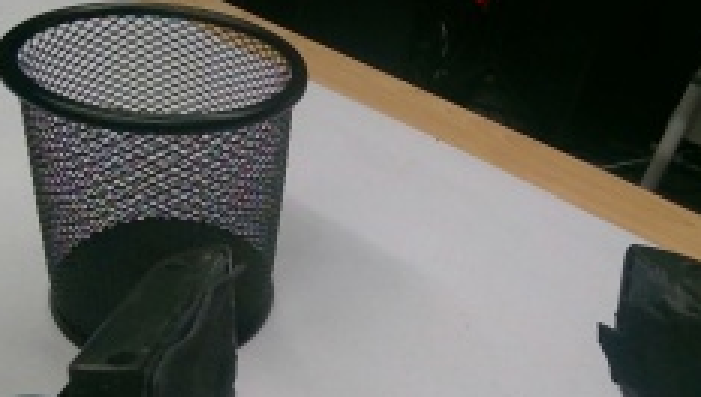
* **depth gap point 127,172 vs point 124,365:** 11.7 centimetres
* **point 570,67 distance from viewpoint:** 166.5 centimetres
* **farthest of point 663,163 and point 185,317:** point 663,163
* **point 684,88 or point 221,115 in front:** point 221,115
